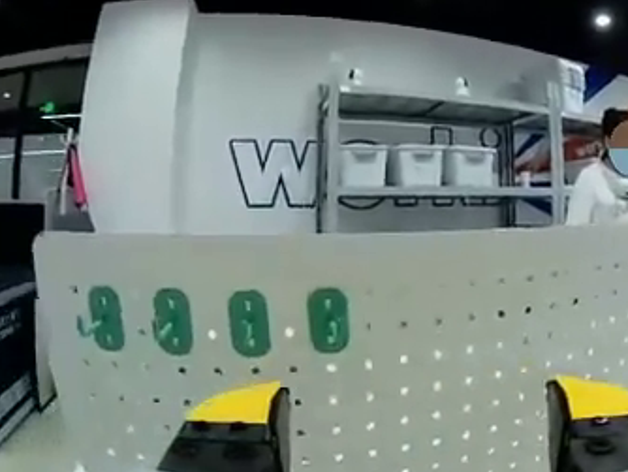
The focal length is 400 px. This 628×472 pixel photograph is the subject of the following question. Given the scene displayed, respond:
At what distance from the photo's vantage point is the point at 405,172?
2.155 m

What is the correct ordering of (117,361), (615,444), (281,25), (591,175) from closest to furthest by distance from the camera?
(615,444), (117,361), (591,175), (281,25)

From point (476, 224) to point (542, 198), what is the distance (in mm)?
605

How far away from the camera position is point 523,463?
28.4cm

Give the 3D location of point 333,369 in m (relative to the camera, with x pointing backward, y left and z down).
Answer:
(-0.262, -0.010, 0.091)

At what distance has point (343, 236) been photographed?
256 millimetres

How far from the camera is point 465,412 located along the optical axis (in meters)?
0.273

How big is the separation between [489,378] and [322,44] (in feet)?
9.175

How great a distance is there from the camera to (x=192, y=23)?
2.401m

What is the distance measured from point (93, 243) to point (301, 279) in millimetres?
146

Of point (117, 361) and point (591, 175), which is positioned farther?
point (591, 175)

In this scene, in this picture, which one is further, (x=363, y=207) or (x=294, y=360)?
(x=363, y=207)

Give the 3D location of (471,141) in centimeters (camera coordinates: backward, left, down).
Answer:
(-277.2, -117.3, -71.1)

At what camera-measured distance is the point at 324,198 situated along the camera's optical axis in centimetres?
261.6

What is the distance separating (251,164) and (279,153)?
20.6 centimetres

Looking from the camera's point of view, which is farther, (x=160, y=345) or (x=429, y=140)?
(x=429, y=140)

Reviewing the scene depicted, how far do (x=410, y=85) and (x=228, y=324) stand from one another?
9.256ft

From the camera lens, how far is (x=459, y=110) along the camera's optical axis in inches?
92.24

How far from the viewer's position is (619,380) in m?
0.289

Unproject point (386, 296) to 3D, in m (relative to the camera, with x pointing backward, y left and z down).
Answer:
(-0.261, -0.047, 0.041)

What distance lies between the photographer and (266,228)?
2667mm

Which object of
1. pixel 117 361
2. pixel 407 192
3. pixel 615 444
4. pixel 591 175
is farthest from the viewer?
pixel 407 192

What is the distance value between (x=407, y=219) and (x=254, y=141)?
119.0 cm
